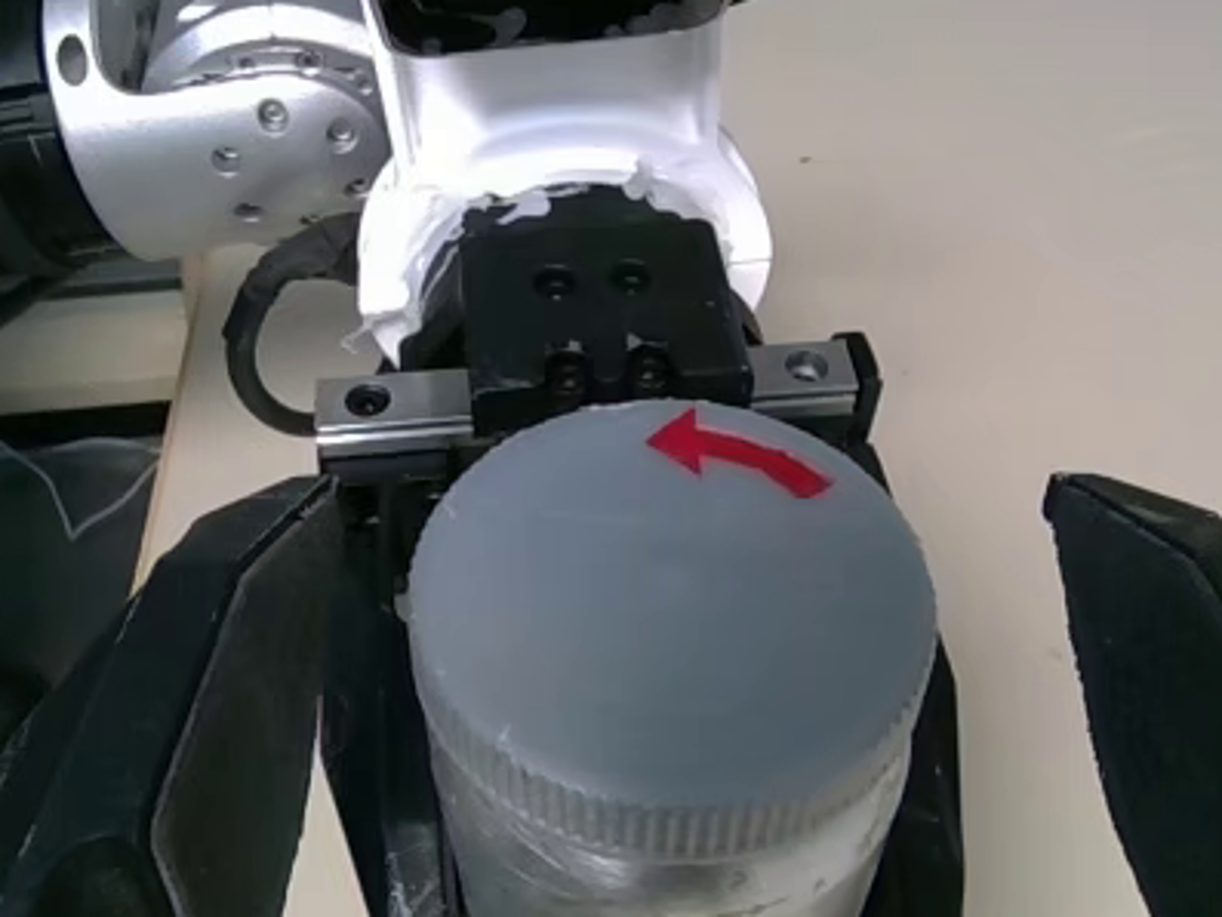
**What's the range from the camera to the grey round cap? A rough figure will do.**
5 inches

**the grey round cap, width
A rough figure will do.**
2 inches

